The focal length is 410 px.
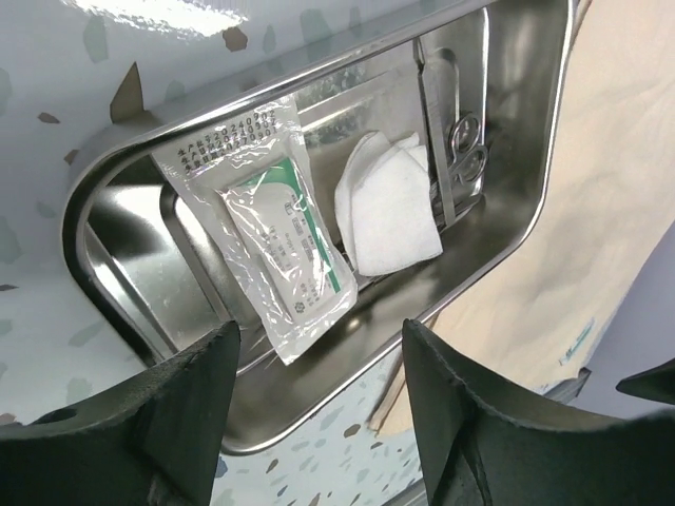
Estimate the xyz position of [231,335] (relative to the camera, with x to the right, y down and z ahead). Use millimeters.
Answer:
(-37, 26, 134)

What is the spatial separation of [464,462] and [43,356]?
0.525ft

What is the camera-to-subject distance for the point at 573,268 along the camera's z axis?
19.51 inches

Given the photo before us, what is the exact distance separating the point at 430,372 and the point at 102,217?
0.407 feet

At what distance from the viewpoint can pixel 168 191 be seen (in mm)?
157

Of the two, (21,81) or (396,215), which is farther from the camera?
(396,215)

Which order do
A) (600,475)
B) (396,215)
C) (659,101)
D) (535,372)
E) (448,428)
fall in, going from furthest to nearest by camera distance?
(535,372) → (659,101) → (396,215) → (448,428) → (600,475)

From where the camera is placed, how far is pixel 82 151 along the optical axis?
0.13m

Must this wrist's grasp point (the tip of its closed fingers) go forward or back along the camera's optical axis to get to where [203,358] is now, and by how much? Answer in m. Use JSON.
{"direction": "back", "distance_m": 0.043}

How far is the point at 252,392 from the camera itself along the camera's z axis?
20.9 centimetres

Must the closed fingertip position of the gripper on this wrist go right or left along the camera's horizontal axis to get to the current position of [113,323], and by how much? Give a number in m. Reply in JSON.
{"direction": "left", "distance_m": 0.060}

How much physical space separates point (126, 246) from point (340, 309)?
0.370 feet

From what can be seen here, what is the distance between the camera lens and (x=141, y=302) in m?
0.17

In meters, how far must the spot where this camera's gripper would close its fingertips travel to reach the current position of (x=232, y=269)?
0.06

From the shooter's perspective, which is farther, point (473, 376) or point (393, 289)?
point (393, 289)

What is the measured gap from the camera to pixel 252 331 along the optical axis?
218 millimetres

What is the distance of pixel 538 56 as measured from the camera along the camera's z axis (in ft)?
0.70

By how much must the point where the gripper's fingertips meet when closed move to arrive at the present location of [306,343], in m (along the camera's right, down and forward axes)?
(-0.012, 0.022, 0.070)

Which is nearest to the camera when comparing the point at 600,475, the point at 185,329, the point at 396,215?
the point at 600,475

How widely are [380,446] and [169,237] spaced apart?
0.32m

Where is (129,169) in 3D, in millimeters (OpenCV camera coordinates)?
(-76, -31, 144)

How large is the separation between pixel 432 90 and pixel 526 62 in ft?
0.18

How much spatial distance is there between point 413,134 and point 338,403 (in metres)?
0.20

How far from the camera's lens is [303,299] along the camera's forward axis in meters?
0.21

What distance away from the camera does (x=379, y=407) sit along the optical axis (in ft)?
1.13

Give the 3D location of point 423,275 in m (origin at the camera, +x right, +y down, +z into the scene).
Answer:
(0.051, 0.012, 0.264)

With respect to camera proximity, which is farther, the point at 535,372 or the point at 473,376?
the point at 535,372
